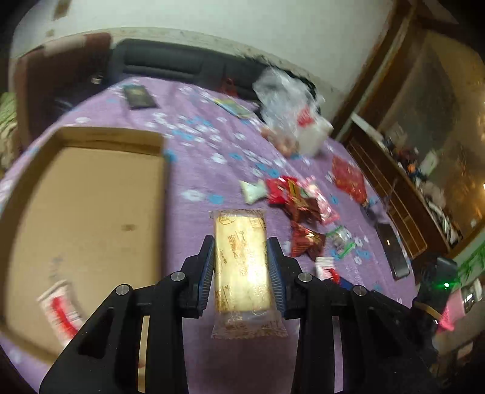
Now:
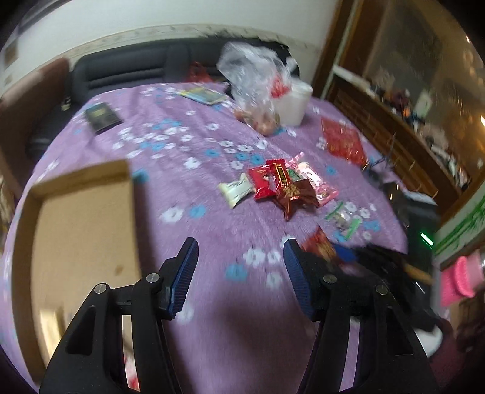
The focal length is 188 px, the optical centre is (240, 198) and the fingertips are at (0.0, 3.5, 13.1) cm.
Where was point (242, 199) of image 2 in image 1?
[256, 200]
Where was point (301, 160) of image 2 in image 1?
[312, 182]
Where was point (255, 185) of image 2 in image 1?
[269, 192]
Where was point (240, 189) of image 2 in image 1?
[257, 190]
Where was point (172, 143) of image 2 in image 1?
[201, 138]
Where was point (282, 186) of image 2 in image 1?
[293, 199]
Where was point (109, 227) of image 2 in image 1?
[131, 189]
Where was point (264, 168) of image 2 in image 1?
[279, 180]
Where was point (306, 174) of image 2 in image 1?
[314, 195]
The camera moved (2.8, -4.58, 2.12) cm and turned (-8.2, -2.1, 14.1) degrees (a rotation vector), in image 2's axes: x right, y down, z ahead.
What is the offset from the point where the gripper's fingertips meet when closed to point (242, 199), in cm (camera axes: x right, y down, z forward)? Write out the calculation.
Same point in image 1: (256, 200)
Lens distortion: small
With the camera's turn undone = (256, 200) rotated by (8.2, 2.1, -14.1) degrees = (260, 168)
Disparity in y = 168 − 199 = -31 px
Pixels from centre = 168 − 198 = -30 px
Depth = (focal length × move down − pixels from centre × move ahead) ÷ disparity = (188 × (-4.58) − (-30) × 2.12) ÷ (-31) = (-861.04 − (-63.6)) ÷ (-31) = -797.44 ÷ (-31) = 25.7 cm
Right of the camera = (x − centre x) × depth ÷ focal length = (242 − 240) × 25.7 ÷ 188 = 0.3 cm
Down from the camera = (y − centre y) × depth ÷ focal length = (199 − 198) × 25.7 ÷ 188 = 0.1 cm
Offset = (right, down, depth) − fingertips = (0.3, 0.1, 25.7) − (0.0, 3.5, 13.1) = (0.3, -3.4, 12.6) cm
Would closing now pinch that exact spot? no
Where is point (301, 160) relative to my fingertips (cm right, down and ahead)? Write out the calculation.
Same point in image 1: (312, 182)
Lens distortion: small
With the camera's turn undone = (312, 182) rotated by (8.2, 2.1, -14.1) degrees = (312, 135)
Disparity in y = 135 − 160 = -25 px
Pixels from centre = 135 − 198 = -63 px
Depth = (focal length × move down − pixels from centre × move ahead) ÷ disparity = (188 × (-4.58) − (-63) × 2.12) ÷ (-25) = (-861.04 − (-133.56)) ÷ (-25) = -727.48 ÷ (-25) = 29.1 cm
Right of the camera ≈ 10.0 cm
Down from the camera ≈ -6.2 cm
Offset = (right, down, depth) − fingertips = (10.0, -6.2, 29.1) − (0.0, 3.5, 13.1) = (10.0, -9.7, 16.0) cm
Would closing now pinch that exact spot? no
